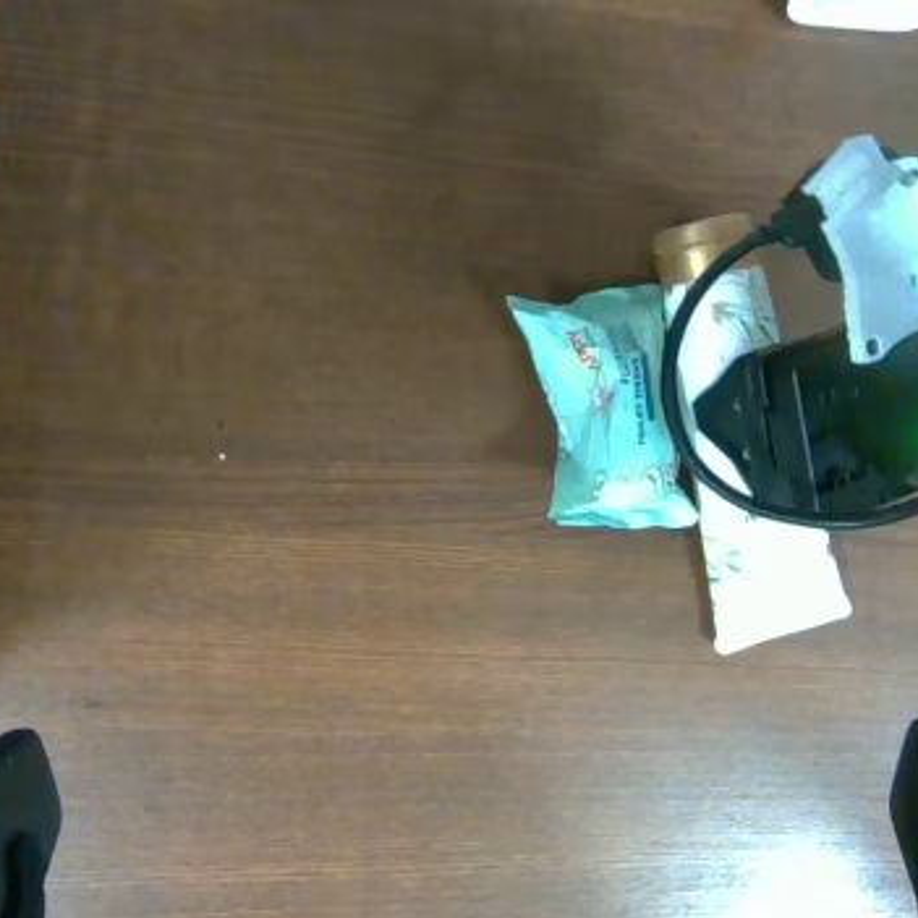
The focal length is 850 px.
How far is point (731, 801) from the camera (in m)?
0.441
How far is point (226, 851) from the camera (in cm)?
40.8
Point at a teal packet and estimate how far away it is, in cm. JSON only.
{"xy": [592, 338], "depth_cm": 39.9}
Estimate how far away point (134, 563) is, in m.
0.407
